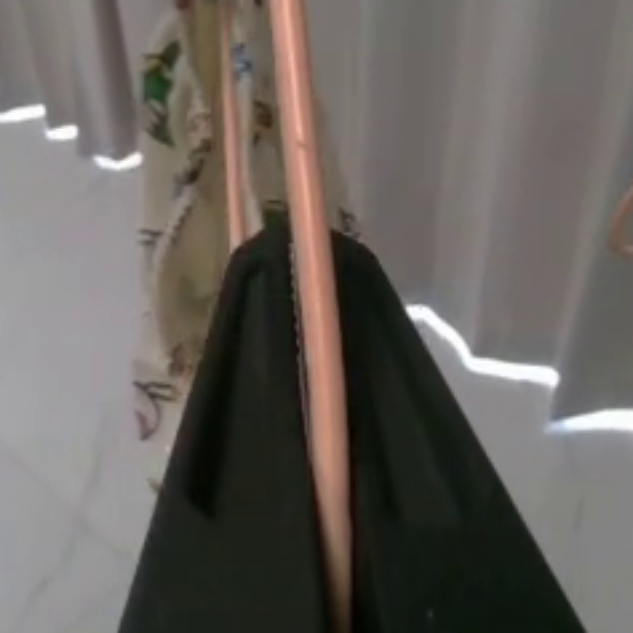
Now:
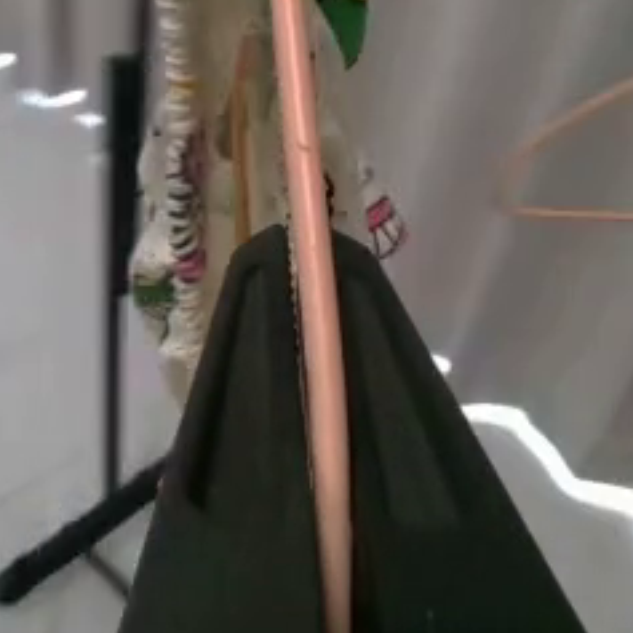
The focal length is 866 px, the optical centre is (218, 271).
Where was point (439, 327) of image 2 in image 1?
[545, 341]
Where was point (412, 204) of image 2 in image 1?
[499, 222]
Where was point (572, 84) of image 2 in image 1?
out of view
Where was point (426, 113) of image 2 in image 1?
[499, 131]
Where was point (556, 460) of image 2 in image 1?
out of view
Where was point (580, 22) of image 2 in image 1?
out of view
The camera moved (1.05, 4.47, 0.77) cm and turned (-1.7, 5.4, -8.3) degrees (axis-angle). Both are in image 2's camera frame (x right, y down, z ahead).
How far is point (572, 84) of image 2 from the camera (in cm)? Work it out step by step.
Same point in image 1: out of view, so can't triangulate
Depth by eye ≈ 109.8 cm
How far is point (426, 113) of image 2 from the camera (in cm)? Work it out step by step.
Same point in image 1: (499, 131)
Lens distortion: small
Without the rotation = (499, 131) rotated by (1.7, -5.4, 8.3) degrees = (431, 144)
Parallax in y = 144 − 113 = 31 px
Pixels from centre = 144 − 271 = -127 px
Depth = (focal length × move down − pixels from centre × move ahead) / parallax = (866 × 4.47 − (-127) × 0.77) / 31 = (3871.02 − (-97.79)) / 31 = 3968.81 / 31 = 128.0 cm
